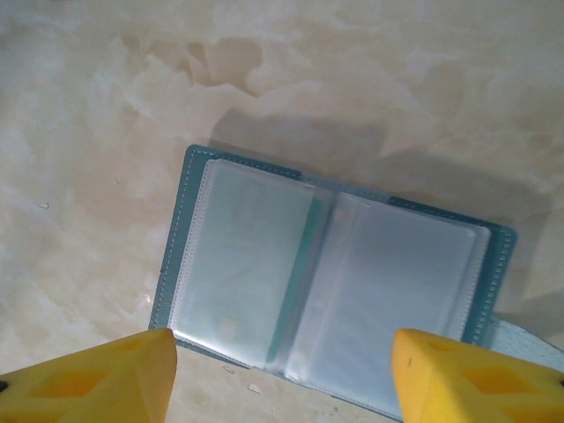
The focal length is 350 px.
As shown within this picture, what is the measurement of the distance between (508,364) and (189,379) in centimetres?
16.1

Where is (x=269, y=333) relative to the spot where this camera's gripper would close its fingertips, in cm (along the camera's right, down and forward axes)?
(-0.7, 2.2, 7.6)

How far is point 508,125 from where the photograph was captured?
157 millimetres

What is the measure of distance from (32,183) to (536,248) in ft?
0.86

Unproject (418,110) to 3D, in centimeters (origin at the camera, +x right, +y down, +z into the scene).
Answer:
(6.4, -4.9, 16.2)

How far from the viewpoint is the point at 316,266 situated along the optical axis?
0.540ft

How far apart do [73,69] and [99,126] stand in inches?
1.36

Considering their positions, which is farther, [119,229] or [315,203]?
[119,229]

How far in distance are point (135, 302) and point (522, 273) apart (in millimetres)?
195

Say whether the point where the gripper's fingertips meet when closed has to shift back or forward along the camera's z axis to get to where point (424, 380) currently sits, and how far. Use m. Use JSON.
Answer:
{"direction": "back", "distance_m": 0.019}

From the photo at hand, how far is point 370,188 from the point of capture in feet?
0.55

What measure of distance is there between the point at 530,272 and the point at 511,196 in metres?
0.04

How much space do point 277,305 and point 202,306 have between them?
39mm

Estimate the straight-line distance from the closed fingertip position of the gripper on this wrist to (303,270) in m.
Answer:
0.07

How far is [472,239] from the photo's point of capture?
153 millimetres

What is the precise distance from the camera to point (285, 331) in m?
0.17

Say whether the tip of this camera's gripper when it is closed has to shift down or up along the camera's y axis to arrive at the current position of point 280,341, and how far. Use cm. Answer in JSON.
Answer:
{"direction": "down", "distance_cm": 2.6}

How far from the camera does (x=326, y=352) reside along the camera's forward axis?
0.17 meters

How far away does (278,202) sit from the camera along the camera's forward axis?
0.537 feet

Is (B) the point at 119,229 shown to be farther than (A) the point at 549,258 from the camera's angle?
Yes

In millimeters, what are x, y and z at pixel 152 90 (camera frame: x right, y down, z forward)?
(-68, -65, 180)

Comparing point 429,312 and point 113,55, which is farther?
point 113,55

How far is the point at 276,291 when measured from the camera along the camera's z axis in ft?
0.55

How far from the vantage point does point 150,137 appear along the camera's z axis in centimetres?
18.2

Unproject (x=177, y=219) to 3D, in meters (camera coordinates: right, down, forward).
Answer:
(-0.053, 0.002, 0.176)
